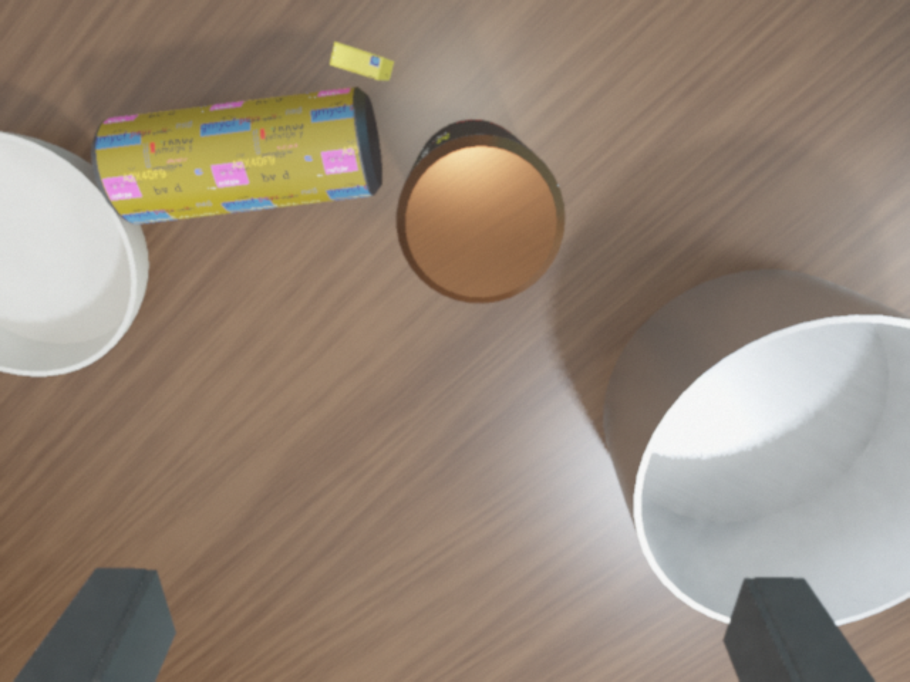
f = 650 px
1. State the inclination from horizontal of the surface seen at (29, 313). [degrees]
Approx. 0 degrees.
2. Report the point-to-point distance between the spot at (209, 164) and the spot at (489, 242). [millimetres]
Approx. 148 mm.
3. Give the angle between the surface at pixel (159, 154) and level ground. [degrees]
Approx. 18 degrees.
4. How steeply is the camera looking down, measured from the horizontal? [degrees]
Approx. 68 degrees.
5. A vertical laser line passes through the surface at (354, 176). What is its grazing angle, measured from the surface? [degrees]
Approx. 58 degrees.
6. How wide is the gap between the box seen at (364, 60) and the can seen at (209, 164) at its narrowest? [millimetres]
Approx. 7 mm.
